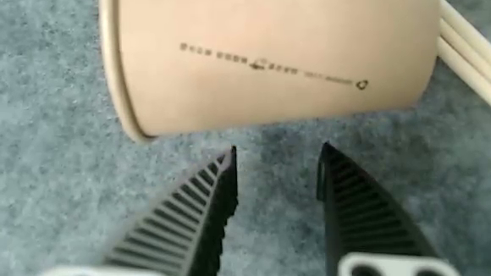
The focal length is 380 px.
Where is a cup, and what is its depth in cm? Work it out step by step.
Position in the image: (272, 23)
Endpoints: (99, 22), (438, 22)
Apparent size = 438 - 99 = 339 px
Real size ≈ 8.3 cm
Distance from the camera = focal length · real size / apparent size = 380 · 8.3 / 339 = 9.3 cm
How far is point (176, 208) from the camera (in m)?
0.10
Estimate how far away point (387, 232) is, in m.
0.09
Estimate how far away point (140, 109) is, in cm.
9.8
